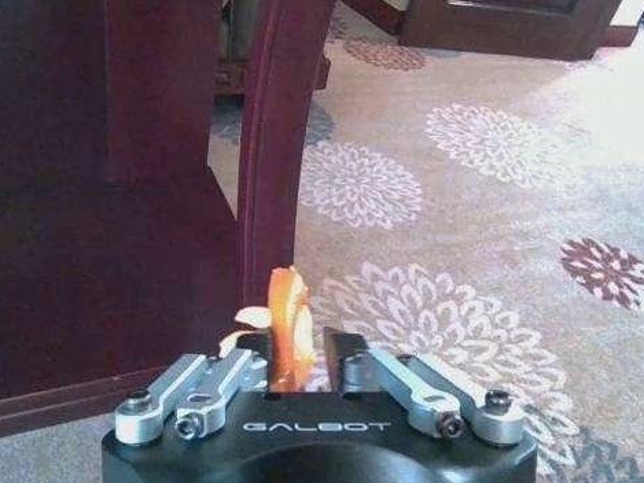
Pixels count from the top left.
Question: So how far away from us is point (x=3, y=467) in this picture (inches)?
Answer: roughly 24.4 inches

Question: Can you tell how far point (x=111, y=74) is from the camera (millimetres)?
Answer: roughly 816 millimetres

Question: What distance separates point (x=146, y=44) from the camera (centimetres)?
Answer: roughly 81.2 centimetres

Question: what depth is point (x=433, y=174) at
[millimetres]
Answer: roughly 1325 millimetres

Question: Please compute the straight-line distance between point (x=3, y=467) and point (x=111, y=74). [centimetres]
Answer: roughly 57.6 centimetres

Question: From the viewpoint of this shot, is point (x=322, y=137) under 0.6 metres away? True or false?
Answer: false

